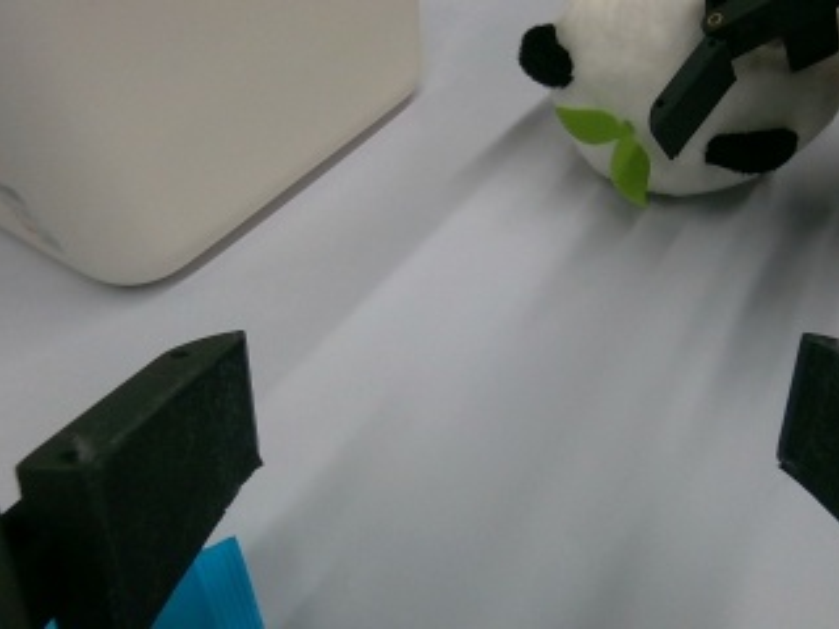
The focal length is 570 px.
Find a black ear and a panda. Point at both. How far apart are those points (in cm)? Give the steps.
Black ear: at (546, 58), depth ≈ 25.5 cm
Panda: at (606, 53), depth ≈ 24.2 cm
Offset in the image plane ≈ 2.4 cm
Depth offset = 25.5 − 24.2 = 1.3 cm
Distance = √(offset in the image plane² + depth offset²) = √(2.4² + 1.3²) = 2.7 cm
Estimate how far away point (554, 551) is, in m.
0.185
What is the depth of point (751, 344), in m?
0.236
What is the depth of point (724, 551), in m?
0.183
